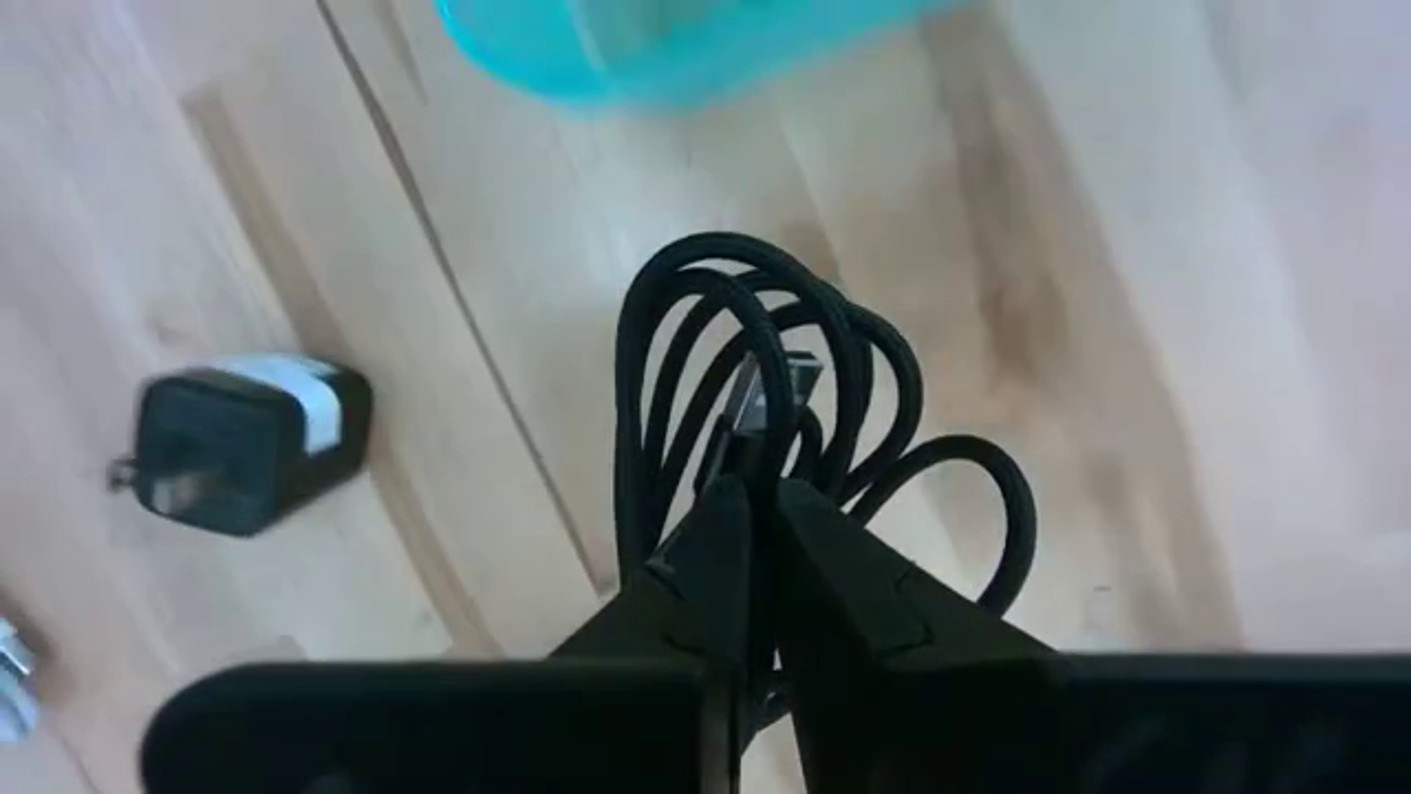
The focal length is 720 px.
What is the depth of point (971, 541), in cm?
17.6
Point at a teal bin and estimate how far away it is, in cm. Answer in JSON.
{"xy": [585, 51], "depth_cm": 16.3}
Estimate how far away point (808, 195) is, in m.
0.164
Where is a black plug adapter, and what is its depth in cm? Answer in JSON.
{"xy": [252, 420], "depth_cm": 14.9}
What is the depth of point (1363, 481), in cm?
16.3
